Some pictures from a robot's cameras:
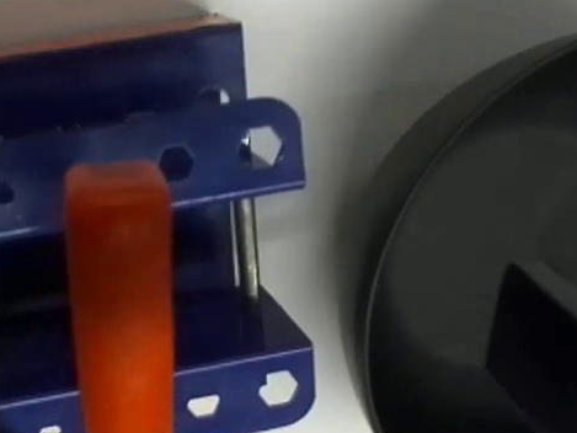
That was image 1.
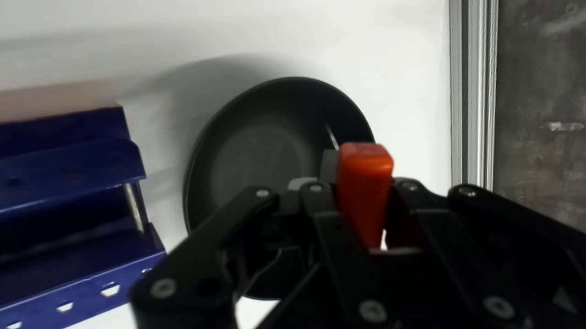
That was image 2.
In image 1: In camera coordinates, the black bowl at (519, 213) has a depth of 14.0 inches.
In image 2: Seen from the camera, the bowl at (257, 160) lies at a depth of 12.2 inches.
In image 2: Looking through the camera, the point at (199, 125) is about 11.1 inches away.
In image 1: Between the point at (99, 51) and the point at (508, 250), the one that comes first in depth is the point at (99, 51).
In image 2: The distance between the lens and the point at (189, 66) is 10.7 inches.
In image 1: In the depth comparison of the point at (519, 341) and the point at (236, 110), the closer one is the point at (519, 341).
